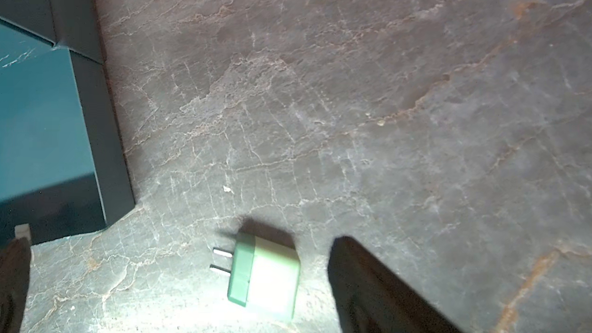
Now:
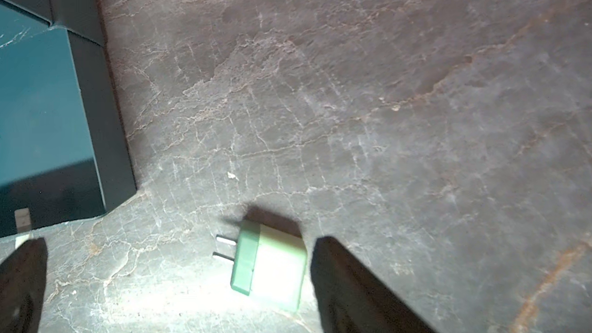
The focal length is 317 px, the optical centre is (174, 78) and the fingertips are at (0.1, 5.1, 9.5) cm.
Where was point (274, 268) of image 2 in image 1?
[270, 279]
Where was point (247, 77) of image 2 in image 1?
[242, 94]
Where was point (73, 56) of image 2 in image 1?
[74, 75]
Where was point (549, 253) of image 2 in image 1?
[525, 259]
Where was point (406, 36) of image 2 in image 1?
[389, 55]
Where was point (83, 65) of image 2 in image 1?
[84, 83]
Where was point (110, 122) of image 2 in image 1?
[110, 137]
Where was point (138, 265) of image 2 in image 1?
[137, 279]
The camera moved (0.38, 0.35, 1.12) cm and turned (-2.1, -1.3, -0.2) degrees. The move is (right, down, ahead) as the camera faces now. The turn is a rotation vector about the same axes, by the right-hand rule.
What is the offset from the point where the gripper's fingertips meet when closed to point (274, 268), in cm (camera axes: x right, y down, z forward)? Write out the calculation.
Same point in image 1: (270, 279)
Lens distortion: small
Corrected for the turn = (270, 279) rotated by (2.1, 1.3, 0.2) degrees = (275, 265)
Shift in y = 265 - 268 = -3 px, too small to triangulate
Depth ≈ 21.4 cm
Right of the camera ≈ 6.8 cm
Down from the camera ≈ 12.0 cm
Offset = (right, down, depth) - fingertips = (6.8, 12.0, 21.4) - (0.1, 5.1, 9.5) = (6.7, 6.9, 11.9) cm
Between the fingers? no
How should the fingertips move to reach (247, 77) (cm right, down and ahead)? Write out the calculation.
Same point in image 1: (242, 94)
Lens distortion: small
Corrected for the turn = (242, 94) rotated by (2.1, 1.3, 0.2) degrees = (249, 83)
Shift in y = 83 - 77 = 6 px, too small to triangulate
Depth ≈ 26.0 cm
Right of the camera = (x - centre x) × depth / focal length = (247 - 174) × 26.0 / 317 = 6.0 cm
Down from the camera = (y - centre y) × depth / focal length = (77 - 78) × 26.0 / 317 = -0.1 cm
Offset = (right, down, depth) - fingertips = (6.0, -0.1, 26.0) - (0.1, 5.1, 9.5) = (5.9, -5.2, 16.5) cm
Between the fingers? no
